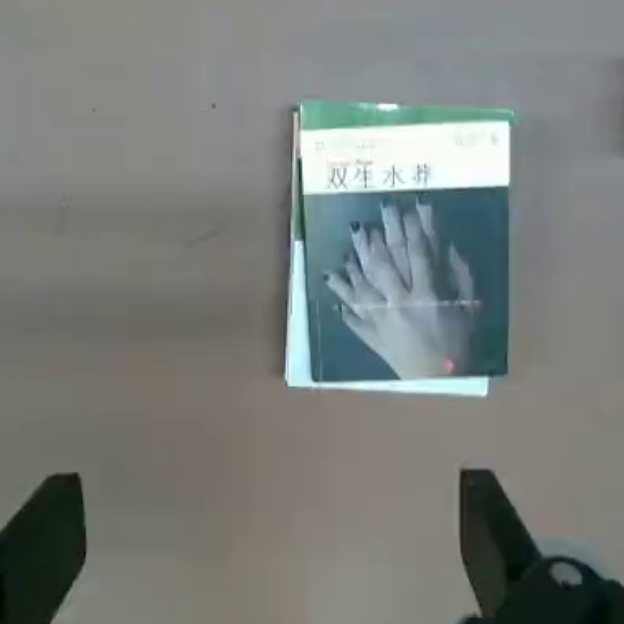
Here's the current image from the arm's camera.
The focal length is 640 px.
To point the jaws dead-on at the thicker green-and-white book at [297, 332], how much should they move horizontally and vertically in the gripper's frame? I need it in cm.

left: 0.5, then down: 6.0

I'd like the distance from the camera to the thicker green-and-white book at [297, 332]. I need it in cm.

54.3

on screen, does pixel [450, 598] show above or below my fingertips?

below

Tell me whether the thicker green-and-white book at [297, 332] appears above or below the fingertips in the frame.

above

